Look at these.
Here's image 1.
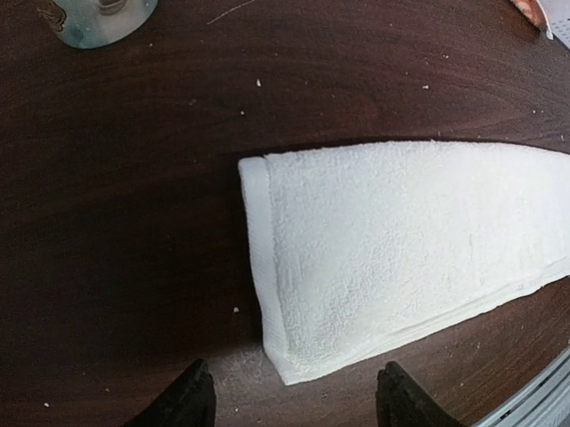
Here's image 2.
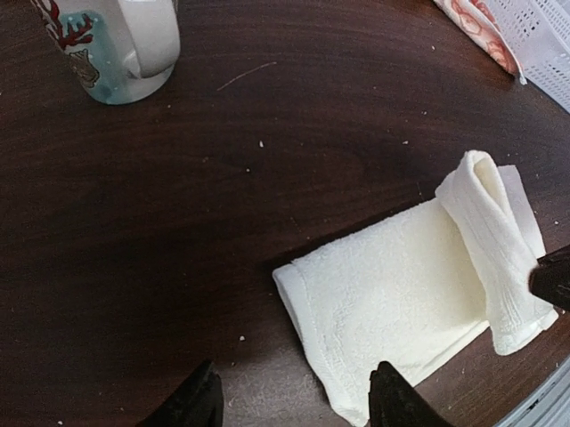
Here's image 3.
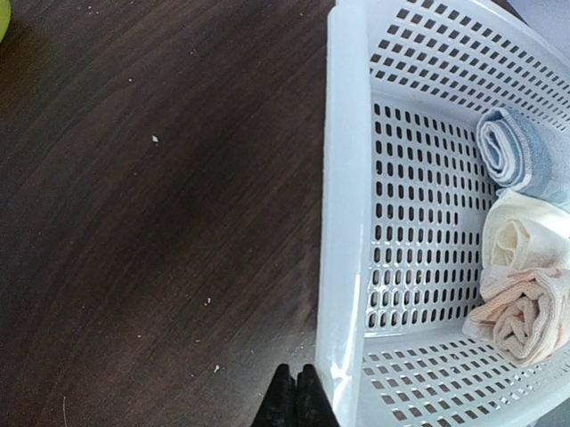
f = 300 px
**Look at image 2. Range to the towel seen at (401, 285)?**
The distance from the camera to the towel seen at (401, 285) is 20.1 cm.

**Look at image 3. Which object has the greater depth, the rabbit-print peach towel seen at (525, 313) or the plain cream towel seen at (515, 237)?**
As for the rabbit-print peach towel seen at (525, 313) and the plain cream towel seen at (515, 237), the farther away is the plain cream towel.

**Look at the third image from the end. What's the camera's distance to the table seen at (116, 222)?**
The depth at the table seen at (116, 222) is 13.7 cm.

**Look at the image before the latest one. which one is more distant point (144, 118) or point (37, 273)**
When point (144, 118) and point (37, 273) are compared by camera distance, the farther is point (144, 118).

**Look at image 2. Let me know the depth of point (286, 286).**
Looking through the camera, point (286, 286) is about 17.2 cm away.

